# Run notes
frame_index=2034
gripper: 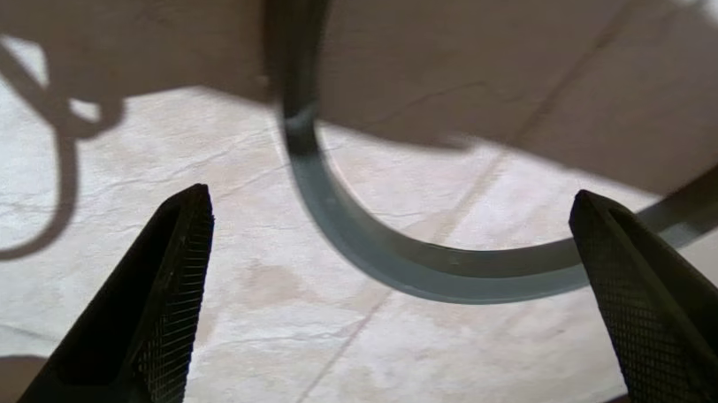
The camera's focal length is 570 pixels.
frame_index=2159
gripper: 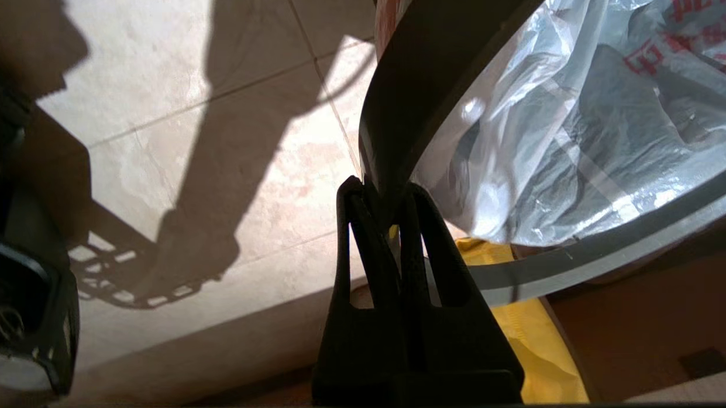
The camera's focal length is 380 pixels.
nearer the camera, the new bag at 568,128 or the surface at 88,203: new bag at 568,128
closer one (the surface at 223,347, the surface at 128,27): surface at 128,27
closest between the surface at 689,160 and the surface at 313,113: surface at 689,160
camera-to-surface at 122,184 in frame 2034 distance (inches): 7.4
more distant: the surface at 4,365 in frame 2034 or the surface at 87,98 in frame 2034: surface at 4,365 in frame 2034
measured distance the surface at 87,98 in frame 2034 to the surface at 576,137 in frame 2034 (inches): 7.2
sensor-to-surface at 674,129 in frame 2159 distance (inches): 7.1
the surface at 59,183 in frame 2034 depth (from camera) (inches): 7.2
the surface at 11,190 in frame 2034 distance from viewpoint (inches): 7.1
